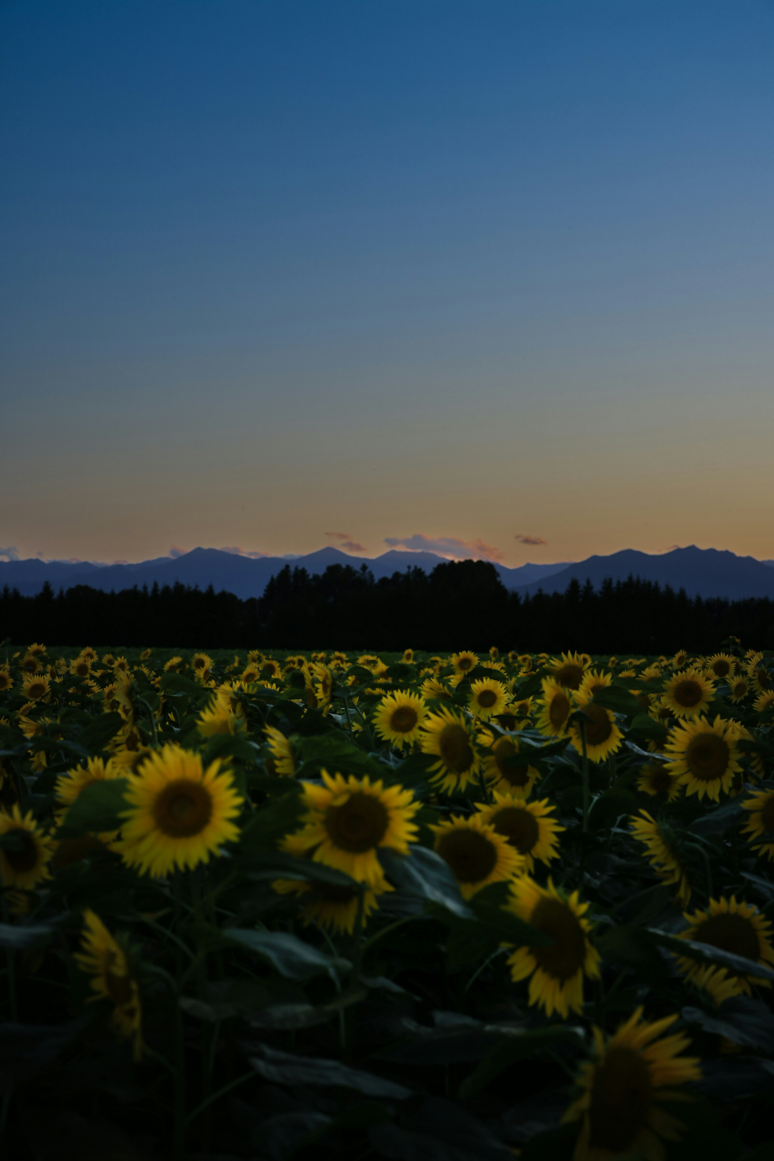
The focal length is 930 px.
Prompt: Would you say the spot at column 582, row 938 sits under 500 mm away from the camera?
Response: No.

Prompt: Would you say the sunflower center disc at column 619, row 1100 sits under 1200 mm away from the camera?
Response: Yes.

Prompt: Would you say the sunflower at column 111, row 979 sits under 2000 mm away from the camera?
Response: Yes.

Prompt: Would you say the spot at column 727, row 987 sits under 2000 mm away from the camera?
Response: Yes.

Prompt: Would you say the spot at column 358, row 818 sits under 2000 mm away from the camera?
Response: Yes.

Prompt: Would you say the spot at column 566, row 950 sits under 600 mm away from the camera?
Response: No.

